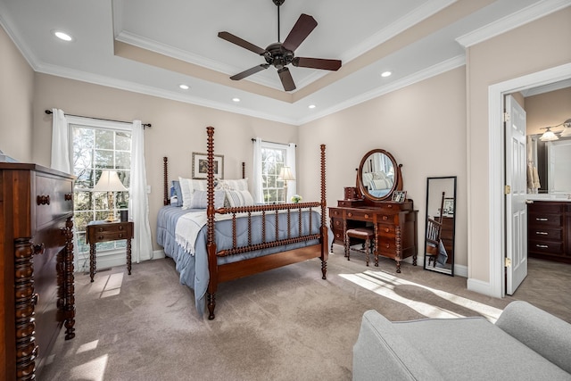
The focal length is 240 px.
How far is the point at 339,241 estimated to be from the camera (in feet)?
13.2

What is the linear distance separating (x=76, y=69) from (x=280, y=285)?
155 inches

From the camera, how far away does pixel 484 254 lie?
2518mm

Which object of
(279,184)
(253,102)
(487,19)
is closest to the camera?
(487,19)

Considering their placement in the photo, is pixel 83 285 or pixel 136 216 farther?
pixel 136 216

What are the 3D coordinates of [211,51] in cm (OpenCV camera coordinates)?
(-102, -193, 329)

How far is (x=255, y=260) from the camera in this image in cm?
243

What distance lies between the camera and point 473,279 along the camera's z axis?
2574 mm

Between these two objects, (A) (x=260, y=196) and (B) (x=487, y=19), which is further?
(A) (x=260, y=196)

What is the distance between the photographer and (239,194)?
3670 millimetres

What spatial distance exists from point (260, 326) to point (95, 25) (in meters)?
3.28

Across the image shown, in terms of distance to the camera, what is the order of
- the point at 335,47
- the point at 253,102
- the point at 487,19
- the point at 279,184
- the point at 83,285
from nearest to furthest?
the point at 487,19 < the point at 83,285 < the point at 335,47 < the point at 253,102 < the point at 279,184

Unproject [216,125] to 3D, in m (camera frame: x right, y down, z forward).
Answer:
(-1.31, -1.23, 4.49)

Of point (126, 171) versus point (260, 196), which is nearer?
point (126, 171)

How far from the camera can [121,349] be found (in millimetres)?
1687

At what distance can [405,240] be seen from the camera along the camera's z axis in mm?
3301

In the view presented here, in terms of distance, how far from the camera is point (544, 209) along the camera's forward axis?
3582 mm

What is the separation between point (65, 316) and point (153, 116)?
306 cm

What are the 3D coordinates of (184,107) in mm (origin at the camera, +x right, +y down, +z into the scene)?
(-1773, -1452, 4156)

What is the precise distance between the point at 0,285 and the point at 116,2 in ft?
8.88

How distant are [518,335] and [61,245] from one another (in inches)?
99.3

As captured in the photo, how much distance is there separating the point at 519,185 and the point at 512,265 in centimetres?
91

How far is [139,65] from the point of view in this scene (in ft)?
10.3
